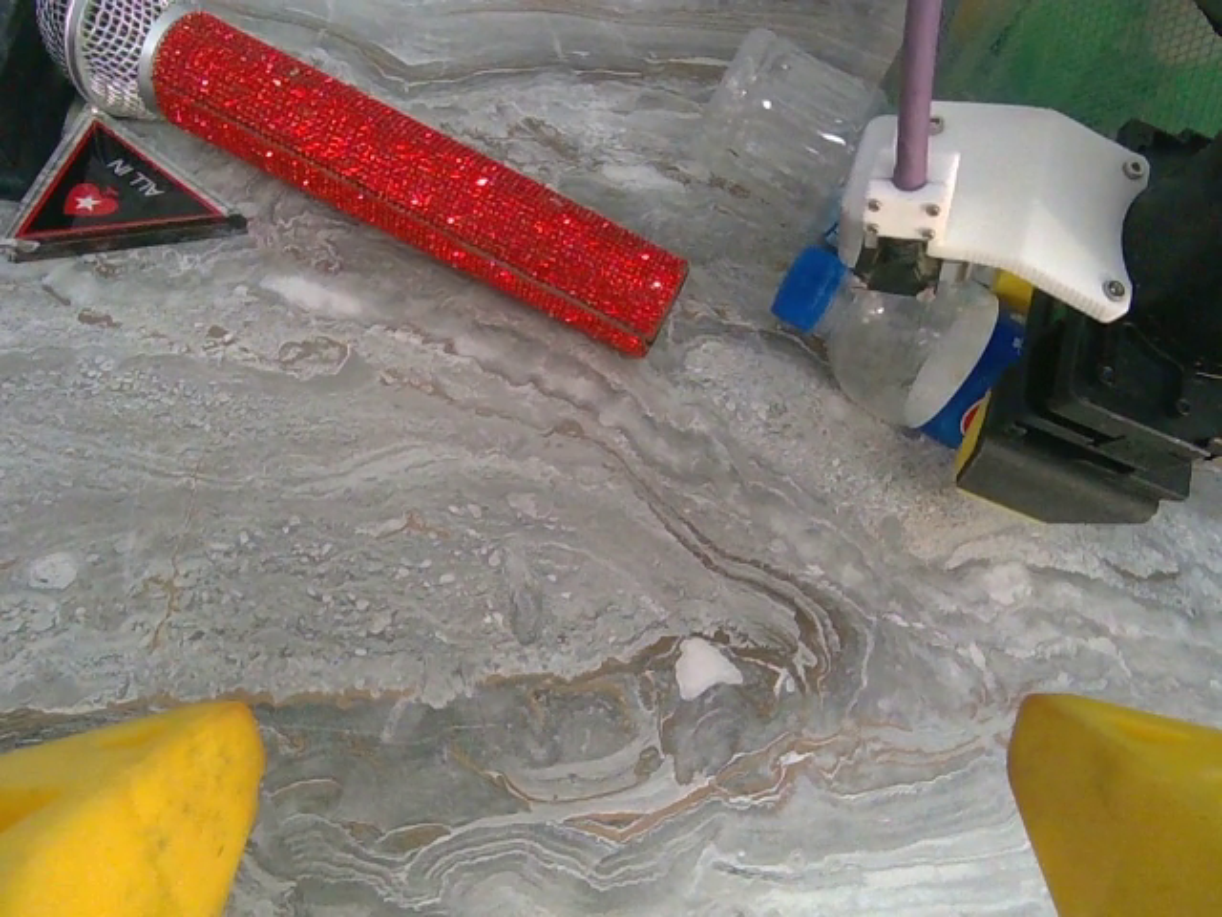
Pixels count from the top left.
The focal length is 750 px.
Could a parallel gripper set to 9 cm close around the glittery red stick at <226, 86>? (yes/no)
yes
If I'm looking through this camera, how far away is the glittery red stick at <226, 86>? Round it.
Its depth is about 24 cm.
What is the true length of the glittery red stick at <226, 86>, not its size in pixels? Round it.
I'd say 18 cm.
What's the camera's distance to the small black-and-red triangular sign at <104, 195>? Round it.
Maybe 24 cm.
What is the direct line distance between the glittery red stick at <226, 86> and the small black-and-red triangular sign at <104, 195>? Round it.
Best guess: 5 cm.
